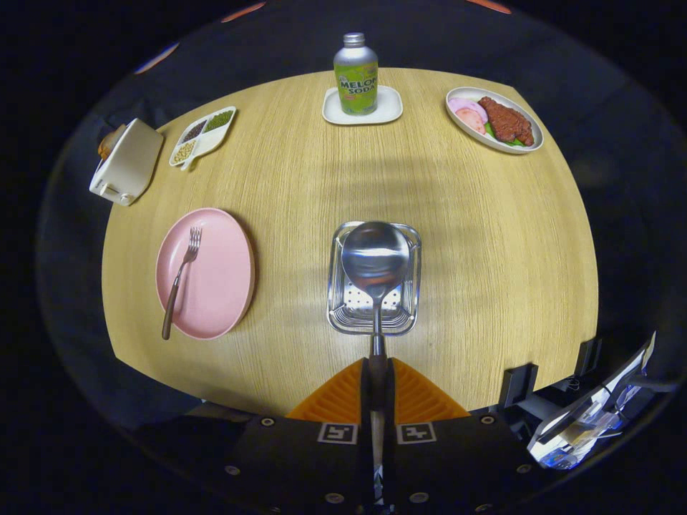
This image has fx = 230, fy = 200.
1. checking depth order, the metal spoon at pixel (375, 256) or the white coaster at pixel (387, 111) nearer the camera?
the metal spoon
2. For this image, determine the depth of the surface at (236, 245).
30.7 centimetres
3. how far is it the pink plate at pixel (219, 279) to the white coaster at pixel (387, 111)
40.7 centimetres
